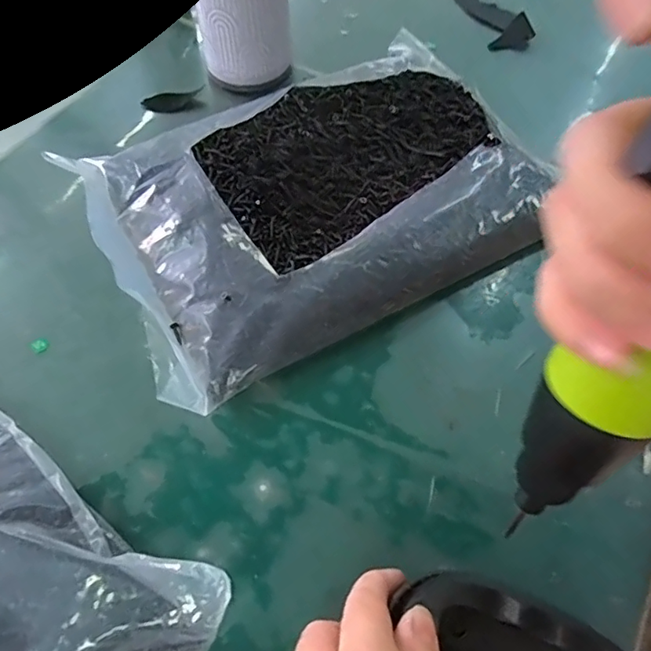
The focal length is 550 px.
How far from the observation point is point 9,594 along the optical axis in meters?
0.238

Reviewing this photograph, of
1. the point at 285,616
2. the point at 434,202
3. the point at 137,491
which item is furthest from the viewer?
the point at 434,202

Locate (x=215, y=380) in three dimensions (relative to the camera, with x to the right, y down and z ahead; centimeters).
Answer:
(-6.1, 3.1, 30.4)

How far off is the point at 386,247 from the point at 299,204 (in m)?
0.067

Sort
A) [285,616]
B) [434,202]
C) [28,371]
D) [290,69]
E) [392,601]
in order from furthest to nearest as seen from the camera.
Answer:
[290,69] > [434,202] > [28,371] > [285,616] > [392,601]

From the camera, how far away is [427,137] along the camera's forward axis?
15.21 inches

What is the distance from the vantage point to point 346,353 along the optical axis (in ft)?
1.105

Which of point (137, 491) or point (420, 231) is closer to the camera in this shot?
point (137, 491)

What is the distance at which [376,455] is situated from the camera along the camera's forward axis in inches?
12.05

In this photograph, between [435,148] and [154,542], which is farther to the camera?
[435,148]

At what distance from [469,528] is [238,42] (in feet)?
1.211

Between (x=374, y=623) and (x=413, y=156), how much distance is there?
0.294 m

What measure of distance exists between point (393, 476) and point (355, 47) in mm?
371

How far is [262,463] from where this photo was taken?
302 millimetres

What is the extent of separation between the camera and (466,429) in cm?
30.9

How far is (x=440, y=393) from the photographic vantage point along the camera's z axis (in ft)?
1.047

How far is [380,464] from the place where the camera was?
0.996 ft

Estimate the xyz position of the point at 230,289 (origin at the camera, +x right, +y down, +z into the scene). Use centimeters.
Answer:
(-5.6, -2.2, 32.5)

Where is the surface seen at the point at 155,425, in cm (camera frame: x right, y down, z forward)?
(-9.7, 5.7, 31.3)

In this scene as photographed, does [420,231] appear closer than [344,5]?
Yes

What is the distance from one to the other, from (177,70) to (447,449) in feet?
1.252

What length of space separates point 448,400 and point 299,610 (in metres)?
0.137

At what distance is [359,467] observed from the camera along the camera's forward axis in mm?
303
